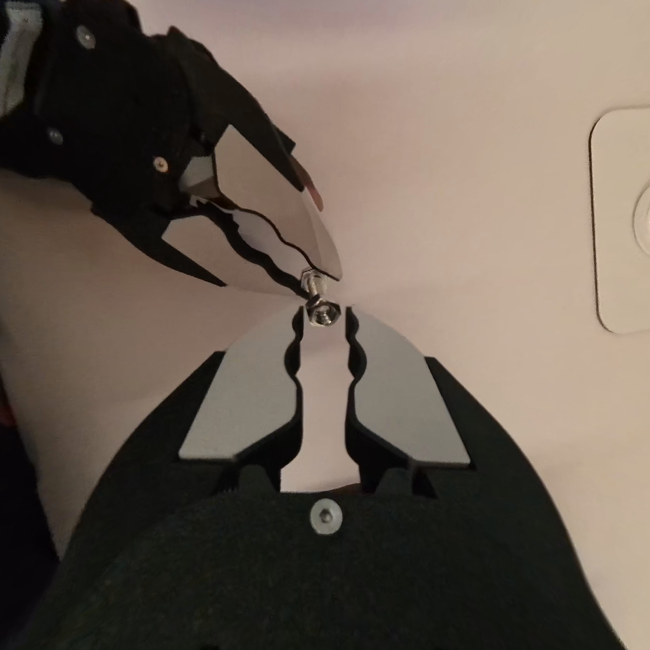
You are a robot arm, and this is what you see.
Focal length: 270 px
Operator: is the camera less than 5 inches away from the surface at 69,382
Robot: Nope
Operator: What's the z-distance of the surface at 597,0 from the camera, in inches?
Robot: About 10.5 inches
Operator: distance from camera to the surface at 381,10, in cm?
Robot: About 24.2 centimeters
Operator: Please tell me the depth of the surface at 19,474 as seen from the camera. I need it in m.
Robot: About 0.217 meters
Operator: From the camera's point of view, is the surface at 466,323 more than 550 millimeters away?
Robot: Nope
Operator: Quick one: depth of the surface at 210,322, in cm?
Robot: About 24.2 centimeters
